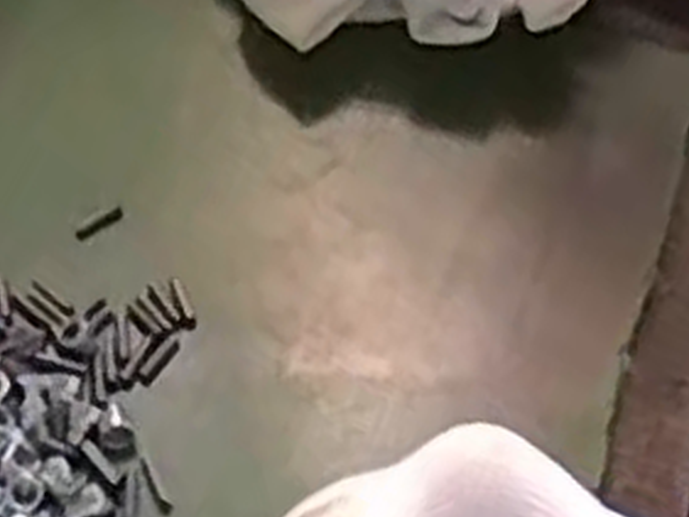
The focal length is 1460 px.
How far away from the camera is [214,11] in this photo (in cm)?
39.1

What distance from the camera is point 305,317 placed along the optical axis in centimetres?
34.1

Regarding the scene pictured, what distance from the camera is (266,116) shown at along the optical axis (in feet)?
1.249

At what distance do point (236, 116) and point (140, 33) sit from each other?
0.122ft

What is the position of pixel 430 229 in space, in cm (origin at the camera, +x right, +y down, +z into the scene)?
(2.1, -0.7, 35.7)

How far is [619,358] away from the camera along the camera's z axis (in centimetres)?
33.6

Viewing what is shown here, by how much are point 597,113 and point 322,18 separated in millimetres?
75

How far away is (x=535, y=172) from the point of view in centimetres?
36.9

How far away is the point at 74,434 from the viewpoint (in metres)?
0.320

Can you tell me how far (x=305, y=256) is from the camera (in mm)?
353

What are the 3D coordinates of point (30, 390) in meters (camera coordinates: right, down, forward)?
(-0.070, 0.030, 0.324)

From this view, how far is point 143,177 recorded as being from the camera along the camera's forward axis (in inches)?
14.40

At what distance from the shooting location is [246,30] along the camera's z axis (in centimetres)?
38.7

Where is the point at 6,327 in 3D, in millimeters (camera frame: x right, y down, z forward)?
(-78, 16, 337)
